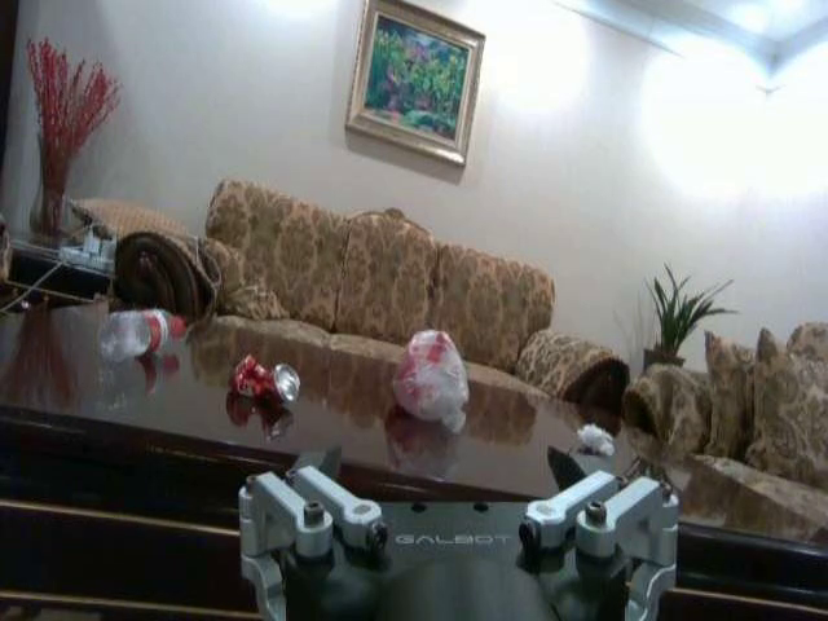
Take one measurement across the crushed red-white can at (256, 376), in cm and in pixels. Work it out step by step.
True size ≈ 11.9 cm
Edge pixels: (233, 371), (299, 388)
Apparent size = sqrt((299 - 233)^2 + (388 - 371)^2) = 68 px
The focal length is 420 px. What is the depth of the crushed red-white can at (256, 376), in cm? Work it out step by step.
Depth = focal length * true size / apparent size = 420 * 11.9 / 68 = 73.5 cm
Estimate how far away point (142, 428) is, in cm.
56.8
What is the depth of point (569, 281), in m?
3.071
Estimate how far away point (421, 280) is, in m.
2.557
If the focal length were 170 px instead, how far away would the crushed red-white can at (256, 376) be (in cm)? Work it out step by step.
Depth = focal length * true size / apparent size = 170 * 11.9 / 68 = 29.8 cm
